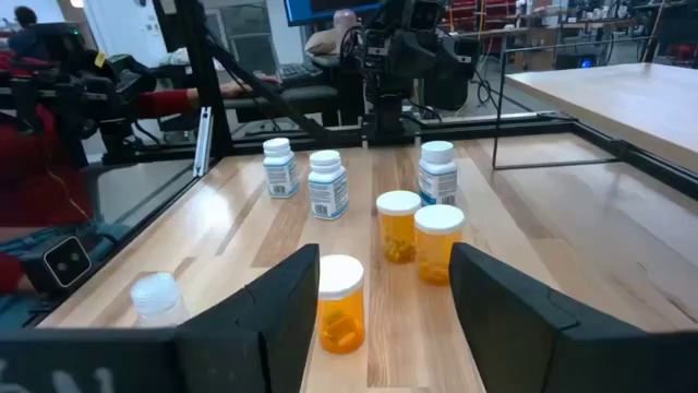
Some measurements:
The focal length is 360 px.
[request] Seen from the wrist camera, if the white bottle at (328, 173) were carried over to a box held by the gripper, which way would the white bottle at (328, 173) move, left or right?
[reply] Right
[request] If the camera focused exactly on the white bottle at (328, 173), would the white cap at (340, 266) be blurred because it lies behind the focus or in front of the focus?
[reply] In front of the focus
